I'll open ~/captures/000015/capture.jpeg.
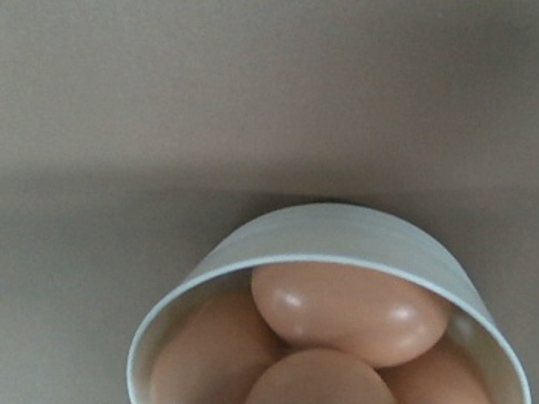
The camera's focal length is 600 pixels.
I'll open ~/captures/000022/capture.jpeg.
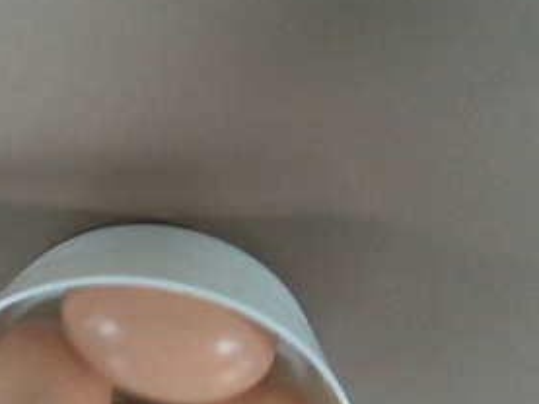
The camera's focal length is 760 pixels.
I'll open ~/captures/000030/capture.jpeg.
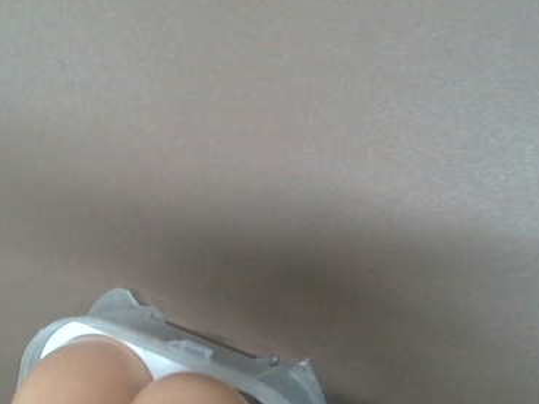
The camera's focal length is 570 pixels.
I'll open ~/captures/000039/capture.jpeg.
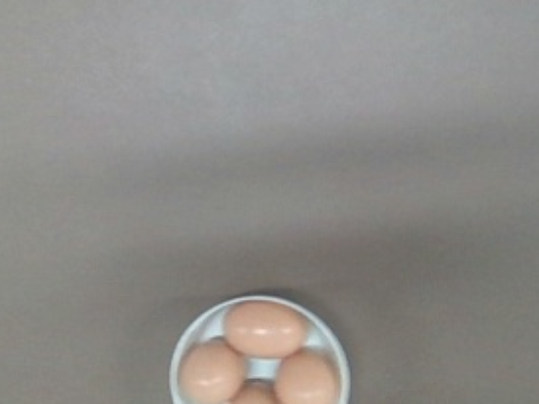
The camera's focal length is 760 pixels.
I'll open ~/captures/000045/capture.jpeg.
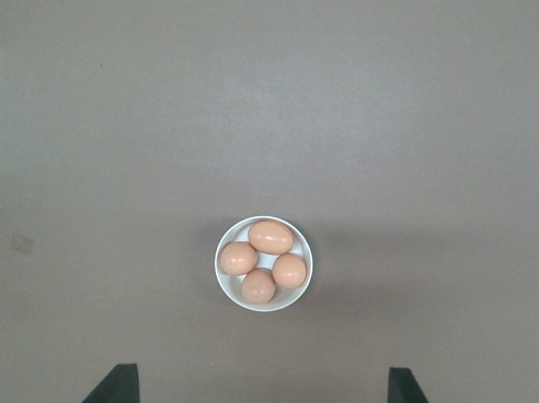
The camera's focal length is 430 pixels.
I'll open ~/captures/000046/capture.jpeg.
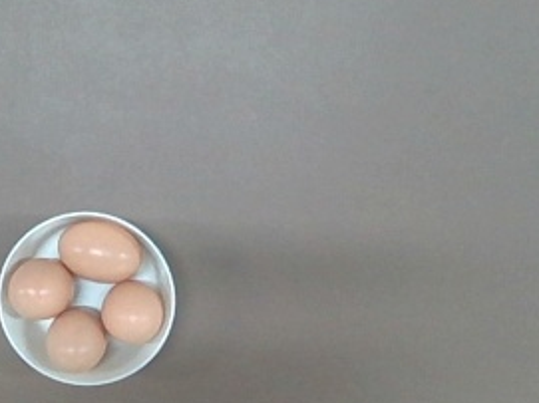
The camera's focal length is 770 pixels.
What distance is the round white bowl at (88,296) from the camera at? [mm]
539 mm.
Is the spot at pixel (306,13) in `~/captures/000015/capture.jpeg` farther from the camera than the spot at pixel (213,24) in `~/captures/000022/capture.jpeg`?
No.
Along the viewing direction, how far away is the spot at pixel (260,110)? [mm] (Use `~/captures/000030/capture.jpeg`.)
199 mm.
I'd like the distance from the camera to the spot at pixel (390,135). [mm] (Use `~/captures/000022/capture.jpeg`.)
201 mm.
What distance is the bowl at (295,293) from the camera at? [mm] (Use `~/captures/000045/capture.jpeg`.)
518 mm.
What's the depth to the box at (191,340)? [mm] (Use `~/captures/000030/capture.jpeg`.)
198 mm.
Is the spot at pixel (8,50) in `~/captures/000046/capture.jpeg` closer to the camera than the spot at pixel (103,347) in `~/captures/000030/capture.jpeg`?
No.
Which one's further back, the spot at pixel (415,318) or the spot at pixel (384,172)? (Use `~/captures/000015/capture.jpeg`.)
The spot at pixel (384,172).
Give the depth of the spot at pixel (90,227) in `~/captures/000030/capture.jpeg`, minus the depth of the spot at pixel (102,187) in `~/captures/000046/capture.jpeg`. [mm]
-323 mm.
